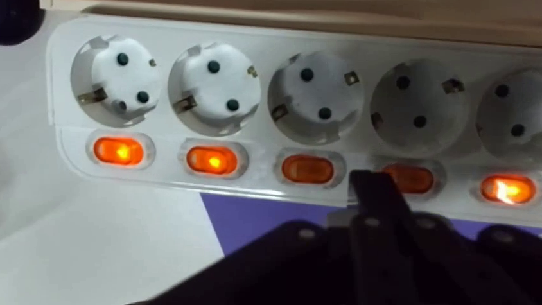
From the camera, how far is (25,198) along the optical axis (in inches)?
10.52

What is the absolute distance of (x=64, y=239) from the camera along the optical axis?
27.1cm

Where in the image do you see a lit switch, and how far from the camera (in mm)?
[508, 189], 193 mm

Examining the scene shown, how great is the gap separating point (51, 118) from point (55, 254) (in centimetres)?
10.2

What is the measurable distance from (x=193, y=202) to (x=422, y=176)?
123 millimetres

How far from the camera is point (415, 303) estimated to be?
3.47 inches

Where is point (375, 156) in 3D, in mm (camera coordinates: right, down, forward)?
(44, 2, 197)

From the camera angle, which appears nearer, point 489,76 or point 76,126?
point 489,76

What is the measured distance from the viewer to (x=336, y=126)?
206 millimetres

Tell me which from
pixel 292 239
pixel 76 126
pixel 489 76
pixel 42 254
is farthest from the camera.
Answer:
pixel 42 254

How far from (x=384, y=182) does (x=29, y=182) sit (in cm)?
20.2

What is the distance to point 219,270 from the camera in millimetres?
105

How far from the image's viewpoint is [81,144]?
0.698ft

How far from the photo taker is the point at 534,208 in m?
0.194

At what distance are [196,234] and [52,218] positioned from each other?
3.21 inches

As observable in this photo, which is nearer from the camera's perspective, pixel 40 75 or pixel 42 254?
pixel 40 75

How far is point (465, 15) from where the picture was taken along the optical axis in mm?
211

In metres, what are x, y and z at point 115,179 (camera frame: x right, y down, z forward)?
(-0.071, 0.012, 0.218)
